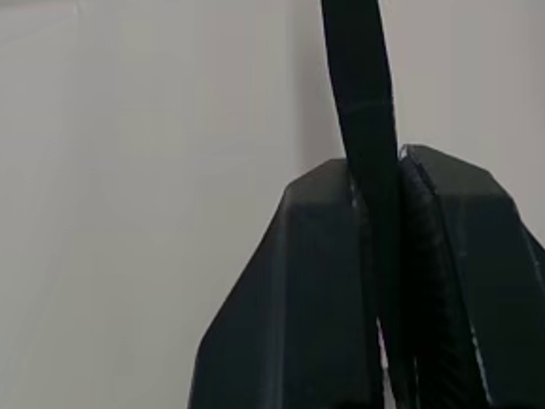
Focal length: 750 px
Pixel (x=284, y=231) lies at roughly 75 mm from the camera.
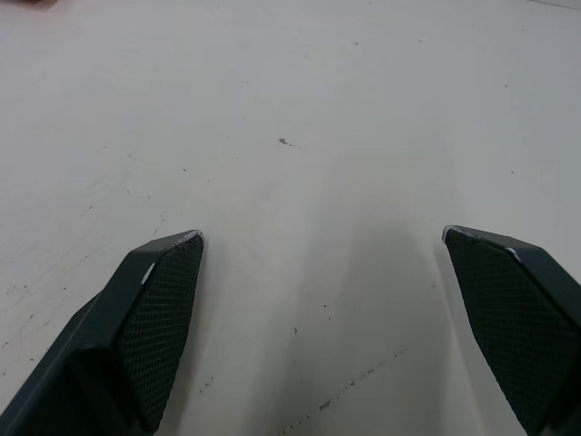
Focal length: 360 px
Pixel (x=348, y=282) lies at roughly 103 mm from the camera.
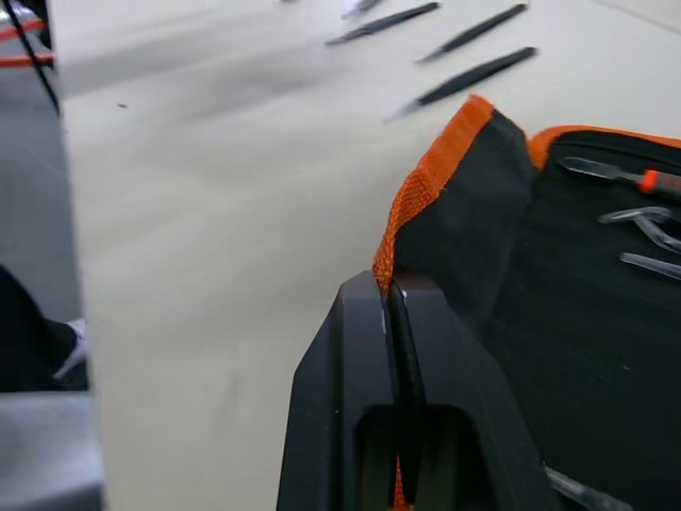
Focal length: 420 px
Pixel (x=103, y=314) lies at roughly 167 mm from the camera.
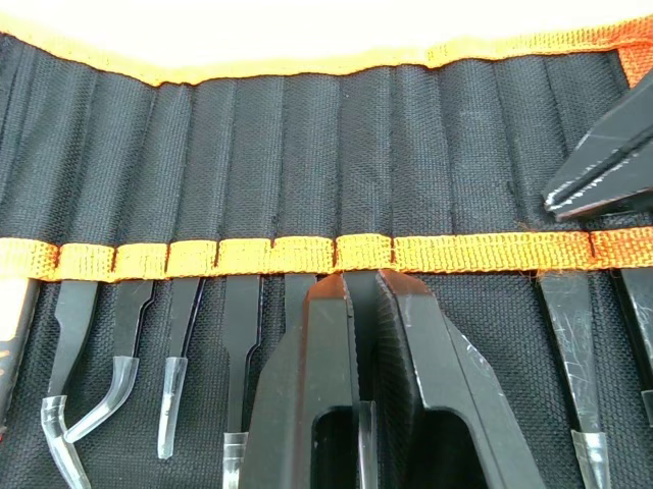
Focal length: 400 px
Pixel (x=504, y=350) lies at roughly 94 mm from the camera.
